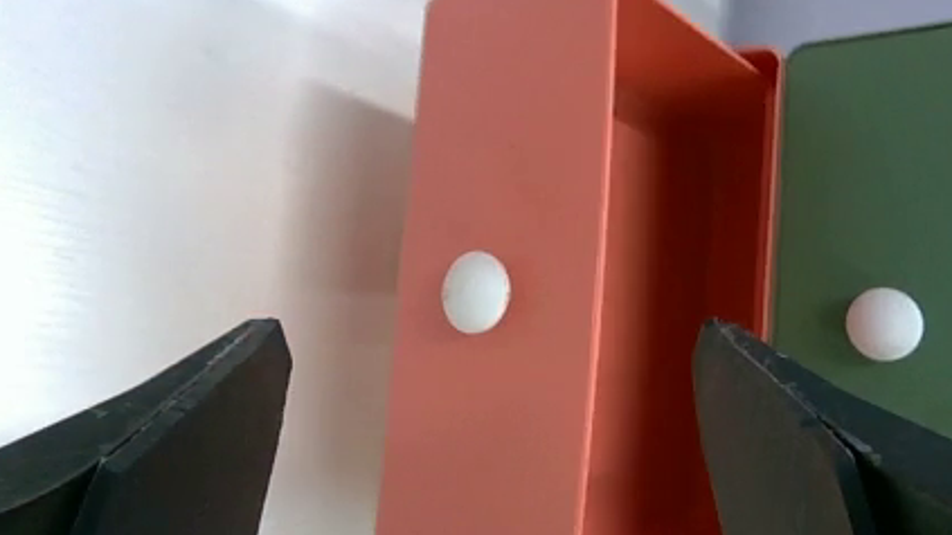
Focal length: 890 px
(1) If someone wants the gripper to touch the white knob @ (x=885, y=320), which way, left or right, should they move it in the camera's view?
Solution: Right
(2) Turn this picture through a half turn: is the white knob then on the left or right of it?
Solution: Left
